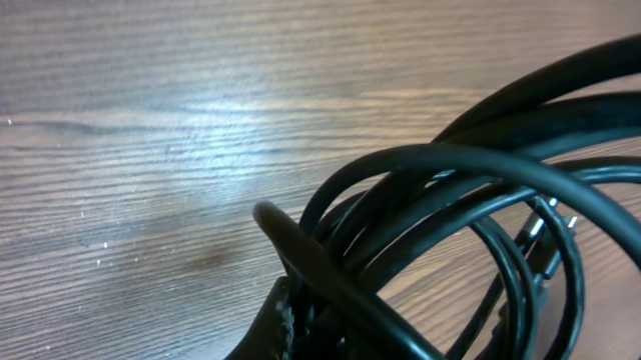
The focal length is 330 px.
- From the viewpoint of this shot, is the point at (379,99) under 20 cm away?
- no
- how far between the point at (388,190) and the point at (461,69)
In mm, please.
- 300 mm
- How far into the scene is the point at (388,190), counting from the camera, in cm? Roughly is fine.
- 8 cm
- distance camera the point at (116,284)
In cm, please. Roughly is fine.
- 20 cm
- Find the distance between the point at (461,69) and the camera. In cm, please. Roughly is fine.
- 33 cm
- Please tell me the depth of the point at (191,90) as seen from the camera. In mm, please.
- 227 mm
